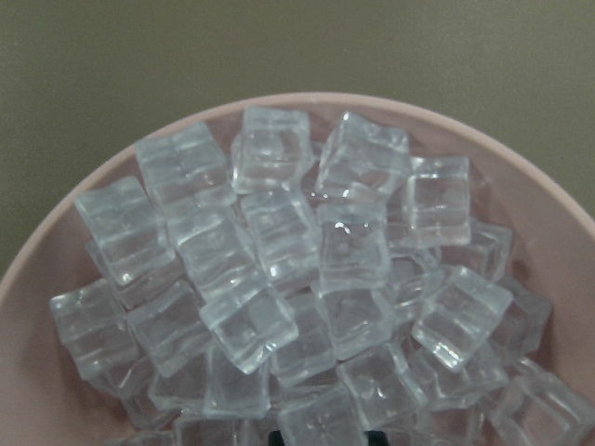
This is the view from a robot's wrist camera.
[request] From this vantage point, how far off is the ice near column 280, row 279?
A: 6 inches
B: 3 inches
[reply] A
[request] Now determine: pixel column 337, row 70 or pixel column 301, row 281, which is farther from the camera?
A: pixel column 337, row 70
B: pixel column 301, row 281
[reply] A
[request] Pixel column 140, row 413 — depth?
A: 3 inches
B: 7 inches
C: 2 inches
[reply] B
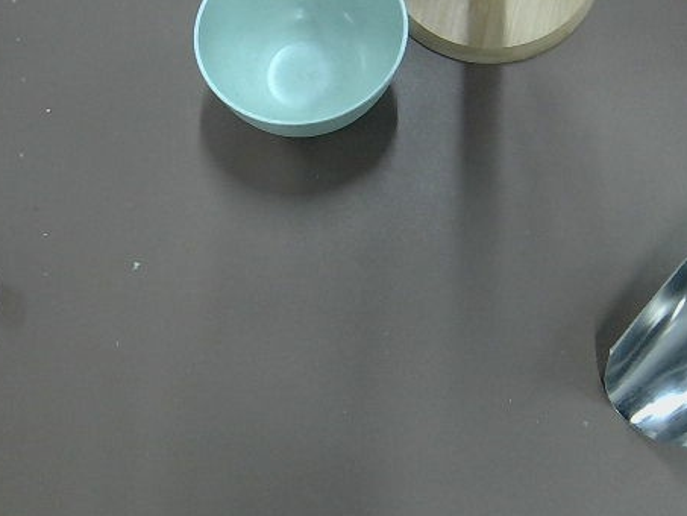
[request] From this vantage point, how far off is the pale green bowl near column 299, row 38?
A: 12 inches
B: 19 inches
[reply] B
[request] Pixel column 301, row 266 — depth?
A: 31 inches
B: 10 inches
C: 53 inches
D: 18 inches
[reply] D
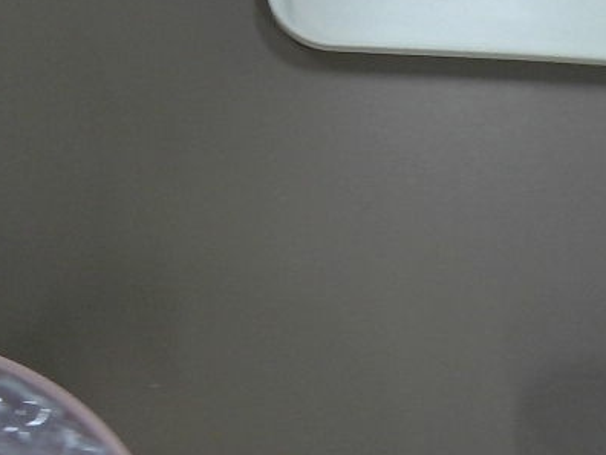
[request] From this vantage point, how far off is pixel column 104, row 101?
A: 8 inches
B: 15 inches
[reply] B
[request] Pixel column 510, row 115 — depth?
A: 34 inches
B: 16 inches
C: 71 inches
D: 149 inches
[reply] B
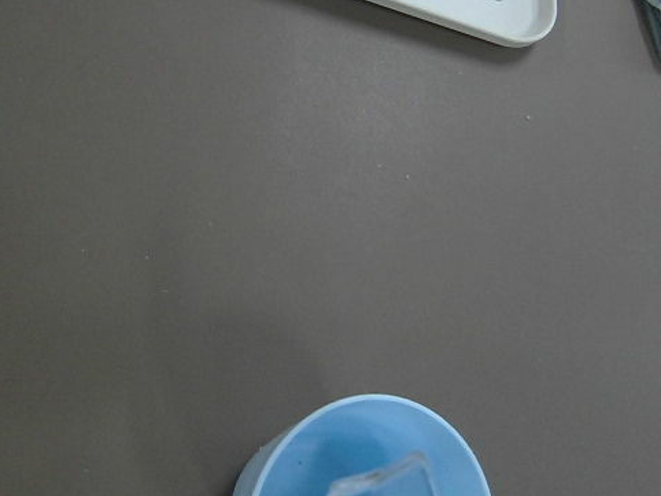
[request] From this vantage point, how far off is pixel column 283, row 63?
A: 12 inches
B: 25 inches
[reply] A
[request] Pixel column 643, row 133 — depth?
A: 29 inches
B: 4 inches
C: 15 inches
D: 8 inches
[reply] C
